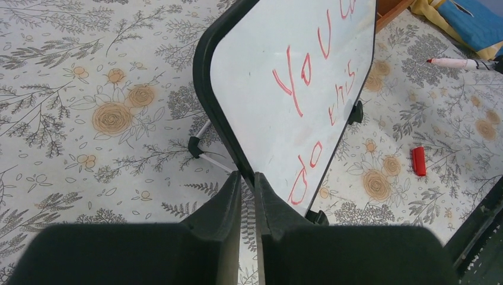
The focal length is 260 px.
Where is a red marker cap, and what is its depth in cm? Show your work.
Position in the image: (418, 151)
Edge pixels: (417, 148), (420, 176)
Apparent span = sqrt((420 - 417)^2 + (176 - 148)^2) = 28 px
Real span ≈ 3.9 cm
Distance = focal length * real span / apparent span = 260 * 3.9 / 28 = 36.2 cm
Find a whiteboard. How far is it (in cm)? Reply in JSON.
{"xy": [283, 56], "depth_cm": 14.2}
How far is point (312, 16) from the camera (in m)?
0.162
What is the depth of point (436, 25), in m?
0.502
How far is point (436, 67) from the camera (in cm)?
45.1
